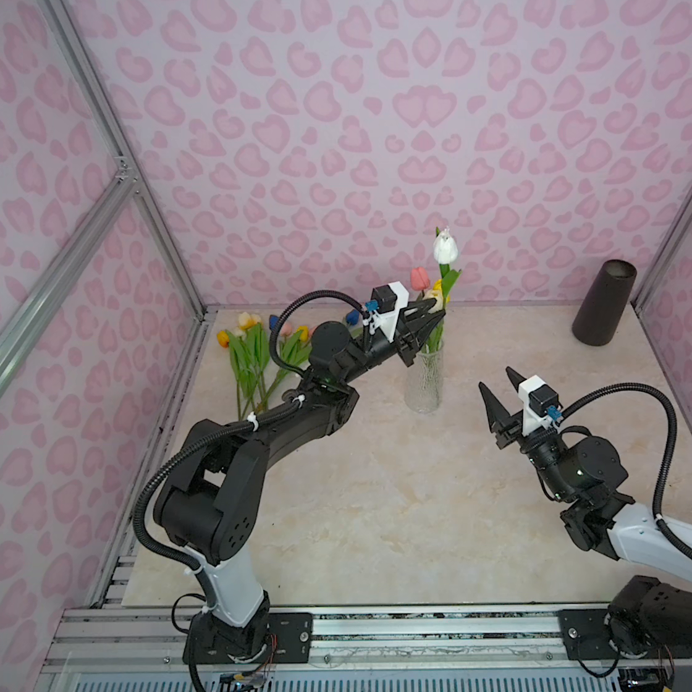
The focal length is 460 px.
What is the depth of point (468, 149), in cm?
95.1
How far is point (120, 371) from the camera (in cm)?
93.8
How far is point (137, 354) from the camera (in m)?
0.99
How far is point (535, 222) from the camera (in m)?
1.08
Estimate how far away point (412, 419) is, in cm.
101.0
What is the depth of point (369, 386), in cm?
106.9
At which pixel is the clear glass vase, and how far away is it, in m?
(424, 389), 1.012 m
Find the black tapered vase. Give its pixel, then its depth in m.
(608, 291), 1.034 m
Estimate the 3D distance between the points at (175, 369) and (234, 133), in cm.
58.6
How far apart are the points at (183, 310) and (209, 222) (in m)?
0.27
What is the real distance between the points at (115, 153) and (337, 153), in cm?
42.7
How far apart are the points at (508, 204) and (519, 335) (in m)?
0.33
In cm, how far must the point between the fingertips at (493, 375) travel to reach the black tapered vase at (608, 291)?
46.6
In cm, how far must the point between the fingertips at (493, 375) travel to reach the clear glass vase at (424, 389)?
29.2
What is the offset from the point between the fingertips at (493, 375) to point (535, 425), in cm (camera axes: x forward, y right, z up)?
-6.6, 4.6, -6.8
